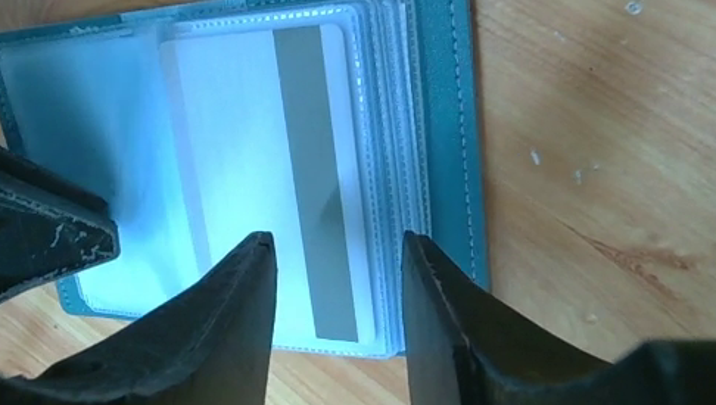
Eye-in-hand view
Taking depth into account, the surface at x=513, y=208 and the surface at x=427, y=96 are 1.4 inches apart.
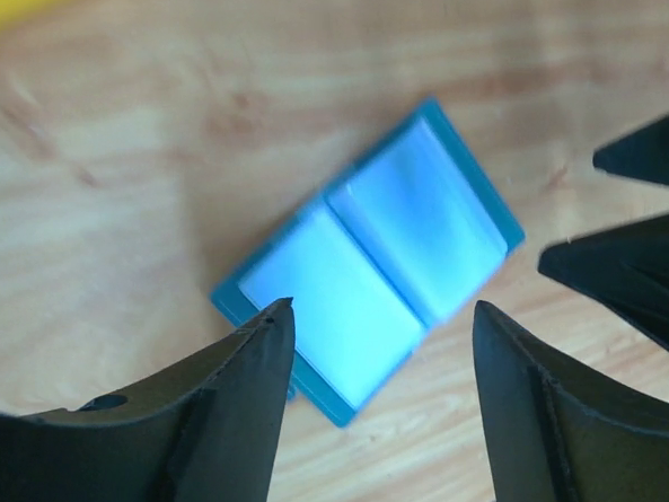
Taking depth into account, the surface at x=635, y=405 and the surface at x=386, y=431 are 9.2 inches apart.
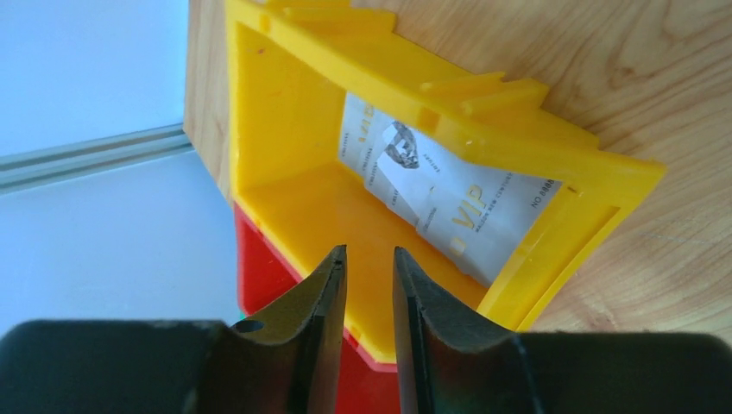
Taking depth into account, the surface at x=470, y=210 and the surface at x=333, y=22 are 4.4 inches apart.
